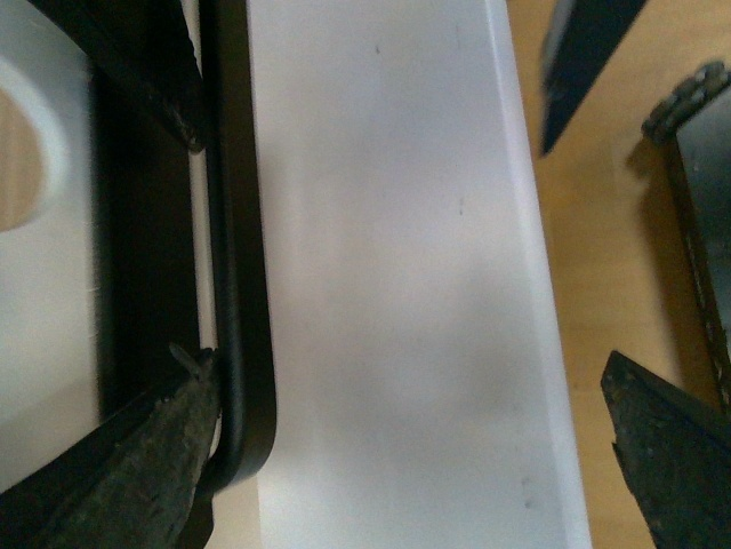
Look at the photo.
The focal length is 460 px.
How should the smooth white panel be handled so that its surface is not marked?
Gently, avoiding scraping it.
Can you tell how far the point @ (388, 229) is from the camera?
About 26.3 centimeters from the camera.
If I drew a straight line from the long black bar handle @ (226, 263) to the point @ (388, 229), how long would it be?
It's about 17.7 centimeters.
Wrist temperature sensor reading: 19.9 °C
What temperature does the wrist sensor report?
19.9 °C
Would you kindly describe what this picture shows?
The picture is a slightly blurred close view of a white panel beside a black bar, with a tan surface to the right and dark gripper parts at the edges.
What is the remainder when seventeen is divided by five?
Two.
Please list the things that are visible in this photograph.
A white panel, a black bar with a rounded end, a tan wood-like surface, a dark flat object at the right, and dark gripper fingers are visible.
